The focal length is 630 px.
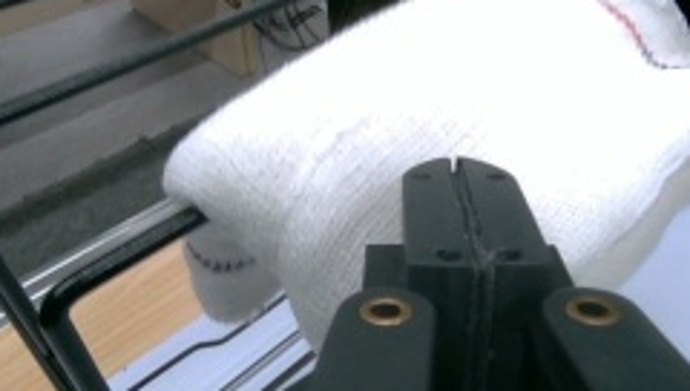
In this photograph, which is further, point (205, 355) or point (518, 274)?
point (205, 355)

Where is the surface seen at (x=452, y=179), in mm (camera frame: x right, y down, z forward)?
(17, -3, 98)

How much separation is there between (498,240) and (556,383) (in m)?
0.021

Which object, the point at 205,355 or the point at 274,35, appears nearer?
the point at 205,355

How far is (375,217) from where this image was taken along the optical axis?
0.115 m

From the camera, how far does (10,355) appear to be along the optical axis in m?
0.418

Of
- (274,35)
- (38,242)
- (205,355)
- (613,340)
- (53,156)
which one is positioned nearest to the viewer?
(613,340)

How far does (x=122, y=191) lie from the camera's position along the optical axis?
1.419 m

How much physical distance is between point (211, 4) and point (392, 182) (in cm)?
167.8

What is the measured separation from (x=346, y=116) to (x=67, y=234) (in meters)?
1.336

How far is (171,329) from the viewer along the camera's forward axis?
16.76 inches

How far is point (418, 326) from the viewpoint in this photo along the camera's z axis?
6.5 cm

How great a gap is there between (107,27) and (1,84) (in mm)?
377

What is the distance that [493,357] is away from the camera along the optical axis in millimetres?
78

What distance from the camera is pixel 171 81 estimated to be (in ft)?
5.712

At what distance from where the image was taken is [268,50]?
182.9 cm

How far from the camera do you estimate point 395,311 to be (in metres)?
0.069

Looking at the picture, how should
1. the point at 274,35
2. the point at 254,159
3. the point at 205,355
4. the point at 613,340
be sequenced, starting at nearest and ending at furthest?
the point at 613,340
the point at 254,159
the point at 205,355
the point at 274,35

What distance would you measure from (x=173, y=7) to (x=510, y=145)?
1855mm

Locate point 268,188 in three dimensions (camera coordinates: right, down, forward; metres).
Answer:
(-0.014, -0.001, 0.122)

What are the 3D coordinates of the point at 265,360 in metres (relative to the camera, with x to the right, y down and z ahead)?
(-0.048, 0.101, 0.390)

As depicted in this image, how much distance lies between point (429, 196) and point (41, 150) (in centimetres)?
160.2

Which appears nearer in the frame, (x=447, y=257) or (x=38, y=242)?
(x=447, y=257)
